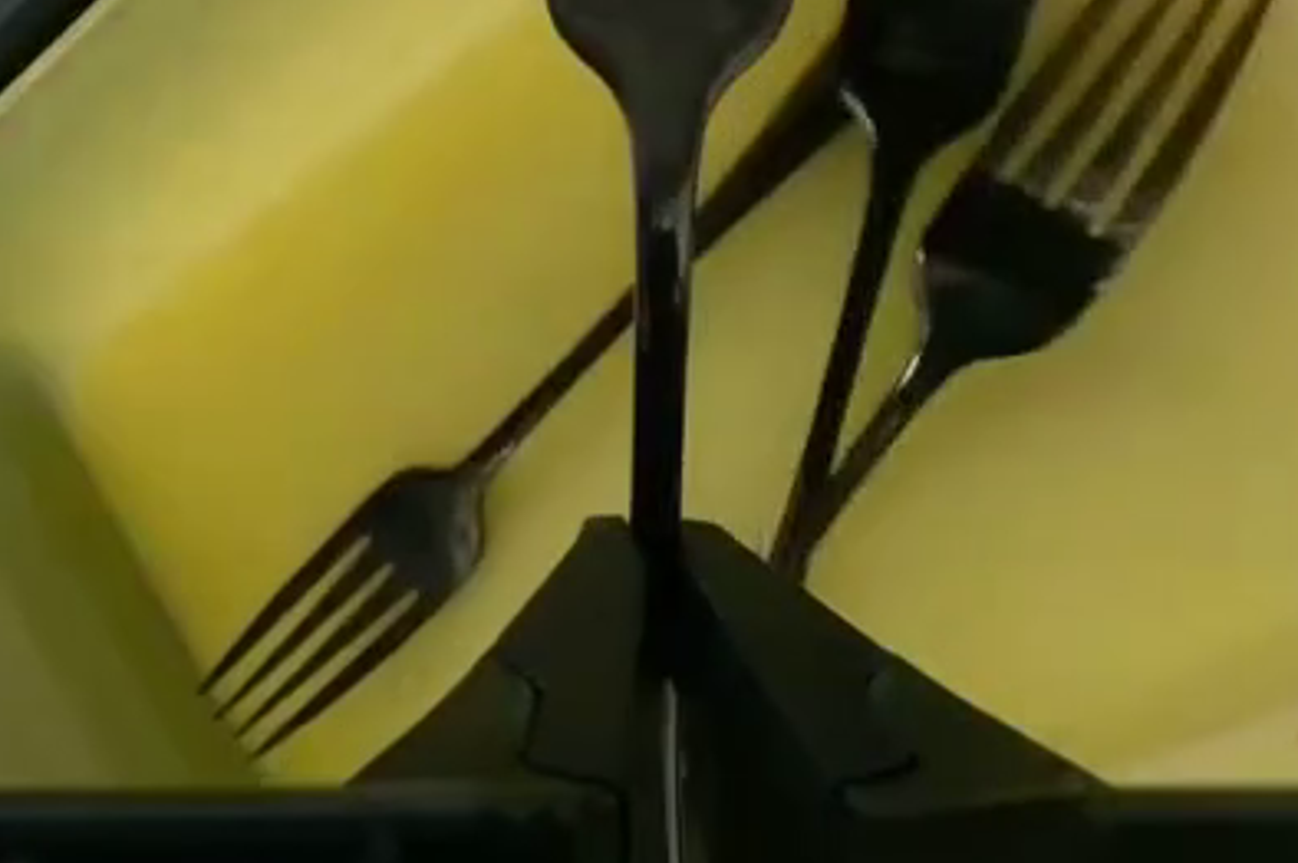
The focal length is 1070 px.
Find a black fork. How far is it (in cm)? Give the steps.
Position in the image: (1045, 219)
Edges: (946, 204), (1091, 301)
Span in the image = √((1091 − 946)² + (301 − 204)²) = 174 px
Physical span ≈ 2.5 cm
Depth = focal length × physical span ÷ span in the image = 1070 × 2.5 ÷ 174 = 15.4 cm
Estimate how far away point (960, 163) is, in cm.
16.4
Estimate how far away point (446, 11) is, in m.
0.189
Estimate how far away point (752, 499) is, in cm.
18.7
